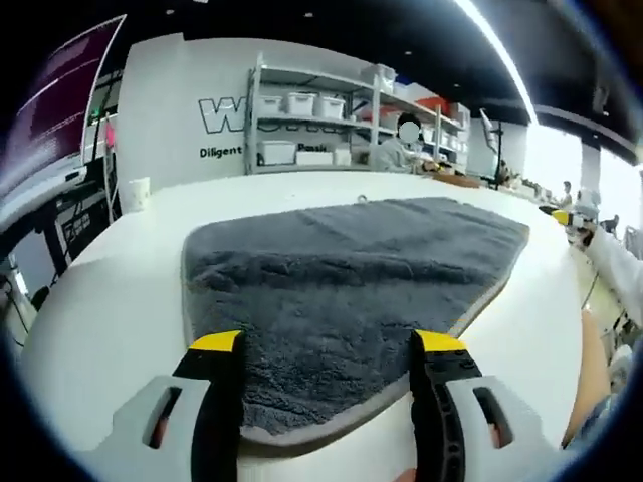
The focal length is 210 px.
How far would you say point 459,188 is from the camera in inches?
40.67

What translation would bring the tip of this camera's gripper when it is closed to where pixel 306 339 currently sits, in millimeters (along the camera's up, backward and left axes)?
(-12, -1, 9)

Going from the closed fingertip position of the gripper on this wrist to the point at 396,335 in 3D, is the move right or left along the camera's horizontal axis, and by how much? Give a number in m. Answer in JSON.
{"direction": "right", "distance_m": 0.050}

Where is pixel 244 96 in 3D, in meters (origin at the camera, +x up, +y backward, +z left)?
(1.781, -2.048, 0.999)

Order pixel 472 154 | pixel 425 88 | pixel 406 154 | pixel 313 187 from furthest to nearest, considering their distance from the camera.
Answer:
pixel 472 154, pixel 425 88, pixel 406 154, pixel 313 187

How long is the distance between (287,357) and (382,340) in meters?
0.06

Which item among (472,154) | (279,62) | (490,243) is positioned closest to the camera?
(490,243)

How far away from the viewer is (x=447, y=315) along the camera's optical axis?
0.14 m

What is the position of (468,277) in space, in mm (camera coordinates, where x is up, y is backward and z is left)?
(-40, -191, -155)

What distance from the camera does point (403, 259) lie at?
0.687ft

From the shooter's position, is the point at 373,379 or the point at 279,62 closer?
the point at 373,379

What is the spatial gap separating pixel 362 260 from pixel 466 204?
0.55 m

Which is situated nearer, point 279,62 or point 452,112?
point 279,62

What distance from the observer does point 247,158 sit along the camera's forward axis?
236.6 centimetres

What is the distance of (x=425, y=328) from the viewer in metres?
0.13

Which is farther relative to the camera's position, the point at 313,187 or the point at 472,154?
the point at 472,154

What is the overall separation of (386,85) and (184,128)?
2.69 m

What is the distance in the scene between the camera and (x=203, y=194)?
0.56 meters

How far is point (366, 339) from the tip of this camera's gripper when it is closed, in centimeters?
3.2

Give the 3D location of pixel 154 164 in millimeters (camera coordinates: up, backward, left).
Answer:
(896, -1755, 1995)

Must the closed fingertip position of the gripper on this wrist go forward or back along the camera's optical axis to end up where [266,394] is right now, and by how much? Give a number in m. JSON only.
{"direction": "back", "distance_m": 0.036}

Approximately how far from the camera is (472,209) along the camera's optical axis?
49.6 cm

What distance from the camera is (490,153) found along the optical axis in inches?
156.89

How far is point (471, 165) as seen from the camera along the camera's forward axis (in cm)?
450.7

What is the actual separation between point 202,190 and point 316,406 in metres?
0.74

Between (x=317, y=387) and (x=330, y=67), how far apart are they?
347.0cm

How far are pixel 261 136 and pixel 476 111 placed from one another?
5.53m
